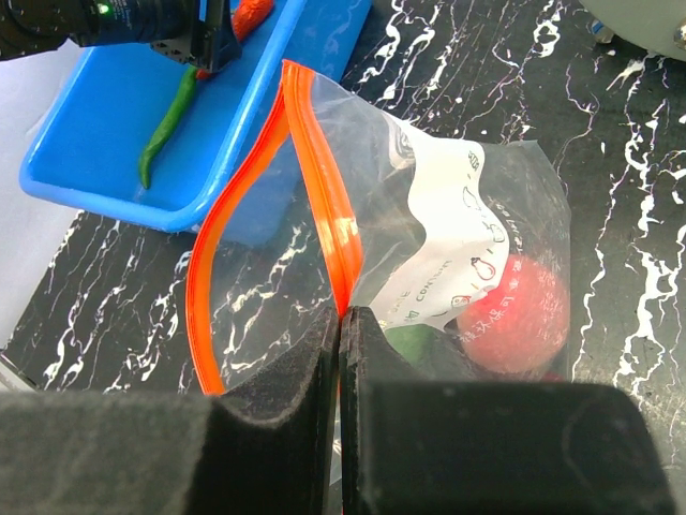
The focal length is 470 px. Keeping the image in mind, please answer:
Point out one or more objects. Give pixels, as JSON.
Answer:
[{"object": "clear zip-top bag", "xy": [449, 204]}, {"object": "pink-red fruit", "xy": [519, 311]}]

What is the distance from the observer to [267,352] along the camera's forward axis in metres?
0.45

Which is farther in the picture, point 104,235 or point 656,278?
point 104,235

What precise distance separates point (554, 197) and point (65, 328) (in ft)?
1.91

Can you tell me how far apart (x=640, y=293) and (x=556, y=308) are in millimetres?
57

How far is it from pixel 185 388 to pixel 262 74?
0.31 metres

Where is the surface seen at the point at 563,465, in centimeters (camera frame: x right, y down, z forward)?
(1.5, 1.4, 3.0)

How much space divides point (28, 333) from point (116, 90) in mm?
337

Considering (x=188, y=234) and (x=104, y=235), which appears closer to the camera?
(x=188, y=234)

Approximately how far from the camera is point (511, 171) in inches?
15.10

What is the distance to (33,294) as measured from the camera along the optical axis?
661 mm

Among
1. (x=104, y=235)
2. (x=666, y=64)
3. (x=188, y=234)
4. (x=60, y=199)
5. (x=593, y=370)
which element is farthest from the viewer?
(x=104, y=235)

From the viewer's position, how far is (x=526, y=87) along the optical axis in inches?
16.38

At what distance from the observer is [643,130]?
0.35 m

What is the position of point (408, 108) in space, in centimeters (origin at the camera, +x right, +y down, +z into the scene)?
(6.8, -15.1, 47.0)

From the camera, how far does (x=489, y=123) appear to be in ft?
1.38

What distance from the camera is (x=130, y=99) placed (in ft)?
1.94

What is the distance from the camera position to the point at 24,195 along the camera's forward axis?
65.1cm
